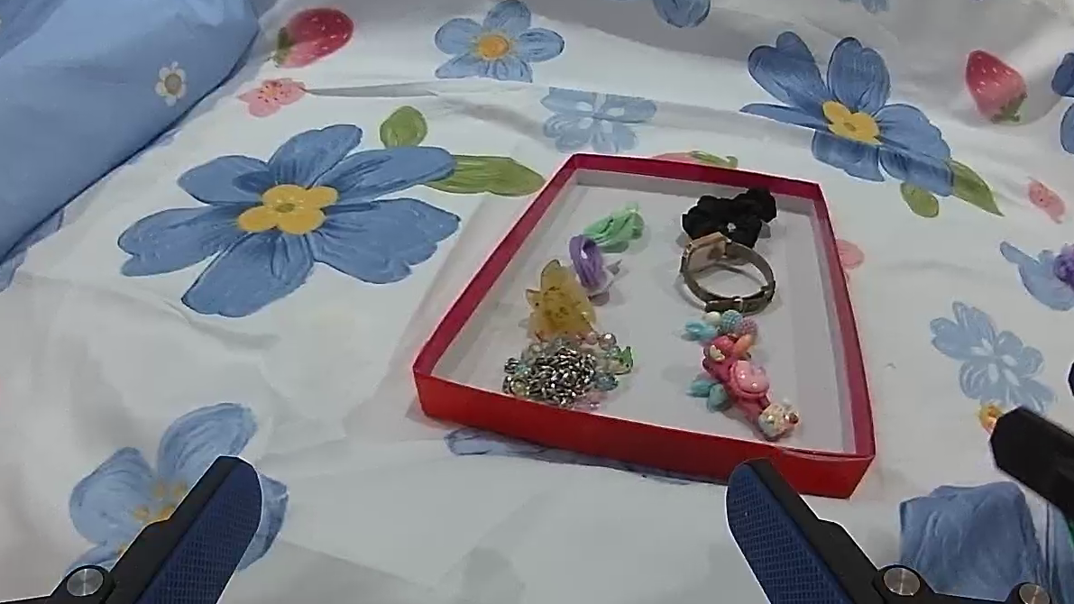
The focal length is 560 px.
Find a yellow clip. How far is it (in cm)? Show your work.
Pixel: (562, 302)
Opposite edges: (558, 260), (562, 338)
Apparent span = sqrt((562 - 558)**2 + (338 - 260)**2) = 78 px
Real span ~ 4.2 cm
Distance from the camera = focal length * real span / apparent span = 560 * 4.2 / 78 = 30.2 cm
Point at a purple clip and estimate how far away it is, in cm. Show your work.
Pixel: (591, 259)
Opposite edges: (577, 235), (603, 300)
Apparent span = sqrt((603 - 577)**2 + (300 - 235)**2) = 70 px
Real span ~ 4.4 cm
Distance from the camera = focal length * real span / apparent span = 560 * 4.4 / 70 = 35.2 cm
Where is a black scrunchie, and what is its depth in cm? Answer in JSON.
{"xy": [730, 209], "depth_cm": 37.4}
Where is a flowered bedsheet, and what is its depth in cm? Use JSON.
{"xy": [431, 550], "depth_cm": 16.7}
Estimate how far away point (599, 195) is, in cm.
43.8
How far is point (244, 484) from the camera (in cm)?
9.9
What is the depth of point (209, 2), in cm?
57.8
